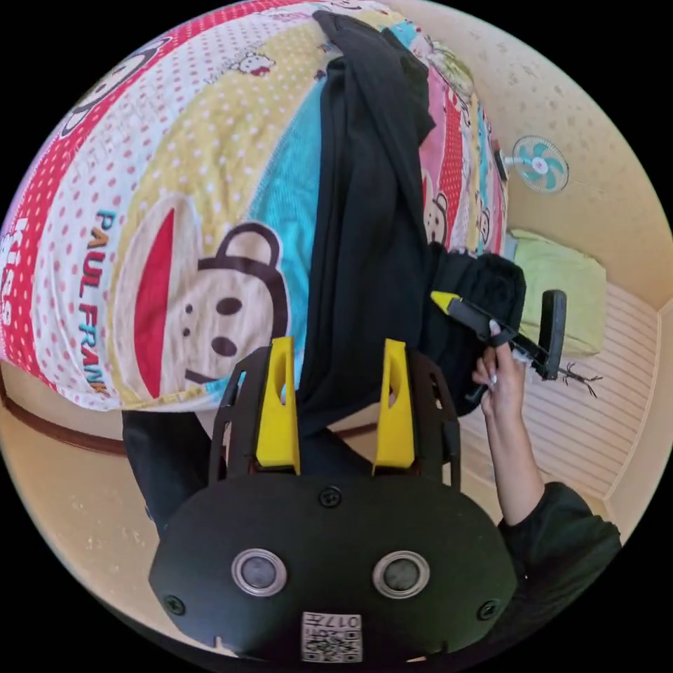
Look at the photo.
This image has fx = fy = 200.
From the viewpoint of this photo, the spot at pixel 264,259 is 17.3 cm away.
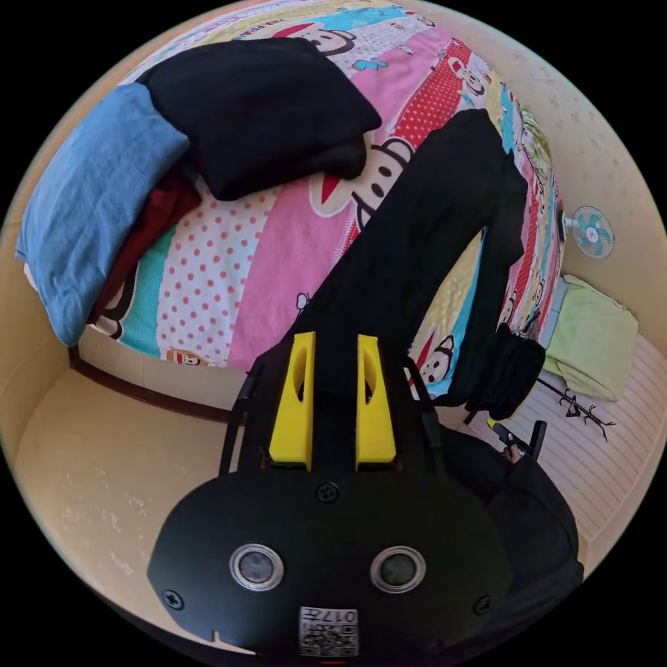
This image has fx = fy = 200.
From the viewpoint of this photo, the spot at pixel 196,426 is 78.9 cm away.
